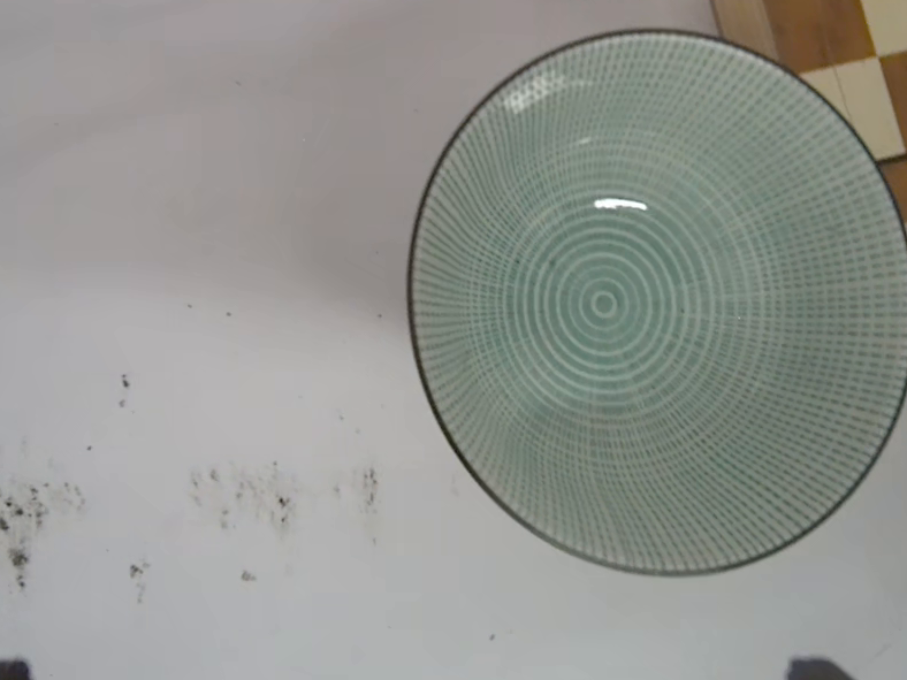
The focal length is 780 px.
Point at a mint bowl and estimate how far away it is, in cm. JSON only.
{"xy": [662, 304], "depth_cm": 21.7}
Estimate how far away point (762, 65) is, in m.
0.179
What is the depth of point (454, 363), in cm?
18.3
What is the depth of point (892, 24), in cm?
21.0
